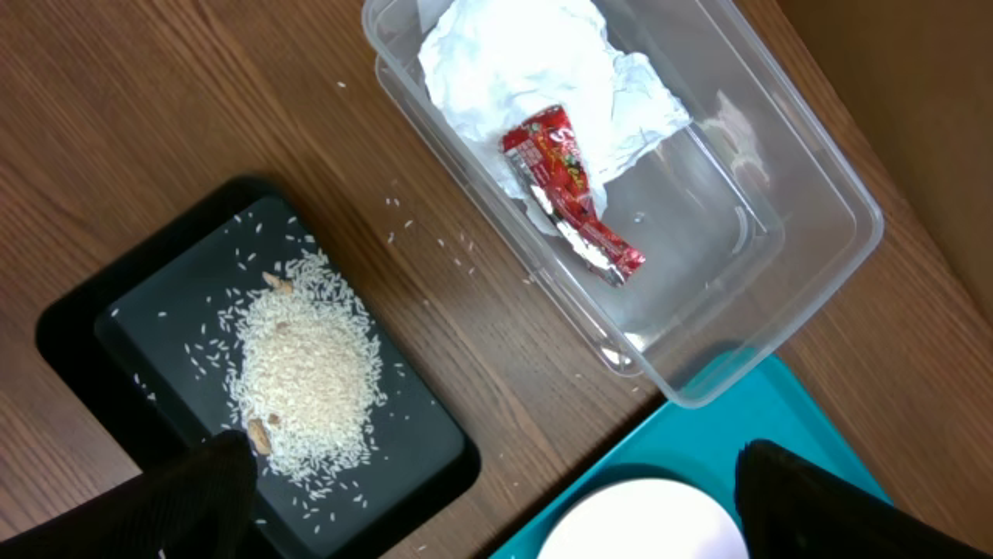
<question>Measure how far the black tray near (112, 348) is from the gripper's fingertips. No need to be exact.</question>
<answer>roughly 15 inches</answer>
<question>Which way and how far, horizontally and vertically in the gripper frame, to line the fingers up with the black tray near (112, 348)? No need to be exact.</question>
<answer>left by 11 inches, then down by 5 inches</answer>
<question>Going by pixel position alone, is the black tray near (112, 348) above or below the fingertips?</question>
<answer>above</answer>
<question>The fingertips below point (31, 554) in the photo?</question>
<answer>no</answer>
